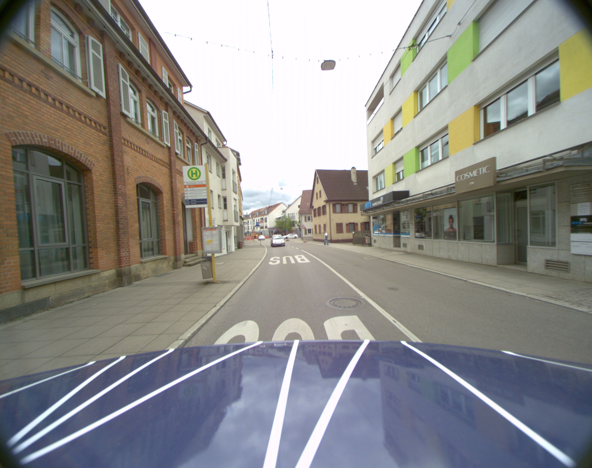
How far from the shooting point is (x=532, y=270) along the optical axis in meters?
6.04

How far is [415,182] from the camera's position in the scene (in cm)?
1154

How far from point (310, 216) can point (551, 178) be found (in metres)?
40.0

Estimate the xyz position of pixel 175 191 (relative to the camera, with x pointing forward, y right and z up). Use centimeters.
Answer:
(1031, -604, 220)

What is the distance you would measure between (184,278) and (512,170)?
11.9 metres

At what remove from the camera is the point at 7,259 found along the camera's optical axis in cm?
405

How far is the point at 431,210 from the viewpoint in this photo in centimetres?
1155

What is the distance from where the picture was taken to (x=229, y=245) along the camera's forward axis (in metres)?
20.9

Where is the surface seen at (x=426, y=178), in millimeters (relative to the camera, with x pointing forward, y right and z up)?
(10593, 6576, 2965)

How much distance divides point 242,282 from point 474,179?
27.2 ft

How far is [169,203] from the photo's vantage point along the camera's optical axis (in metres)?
9.95

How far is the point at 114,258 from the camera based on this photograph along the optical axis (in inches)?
258

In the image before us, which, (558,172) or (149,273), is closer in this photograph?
(558,172)

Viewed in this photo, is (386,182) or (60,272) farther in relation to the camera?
(386,182)

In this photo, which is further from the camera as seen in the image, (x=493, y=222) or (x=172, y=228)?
(x=172, y=228)

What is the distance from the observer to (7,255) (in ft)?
13.3

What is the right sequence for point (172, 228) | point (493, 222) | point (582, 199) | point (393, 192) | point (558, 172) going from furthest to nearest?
point (393, 192) > point (172, 228) > point (493, 222) > point (582, 199) > point (558, 172)

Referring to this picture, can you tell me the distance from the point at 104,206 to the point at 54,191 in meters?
1.04

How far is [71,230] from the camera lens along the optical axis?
19.0 feet

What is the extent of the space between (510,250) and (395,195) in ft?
19.8

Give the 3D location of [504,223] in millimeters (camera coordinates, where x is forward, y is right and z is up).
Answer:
(7516, 7510, 470)

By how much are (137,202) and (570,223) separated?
1330 centimetres

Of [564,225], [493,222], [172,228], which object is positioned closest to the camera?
[564,225]
